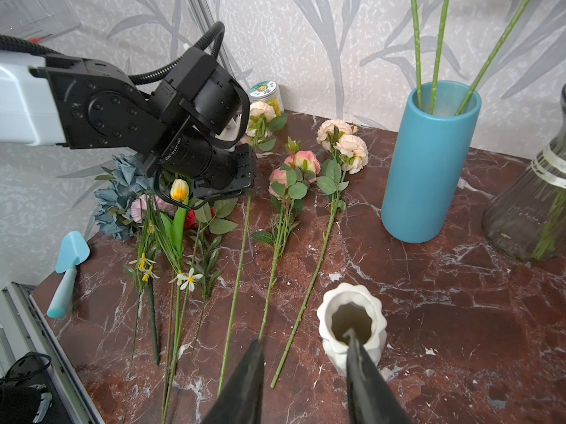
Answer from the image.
how far do my fingers have to go to hit the stem at pixel x=513, y=22, each way Answer: right by 18.7 cm, up by 13.6 cm, forward by 20.3 cm
Which way should the end effector shift to line up with the white vase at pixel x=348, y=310, left or right? Answer: right
By how much should the gripper move forward to bring its tips level with the white vase? Answer: 8.7 cm
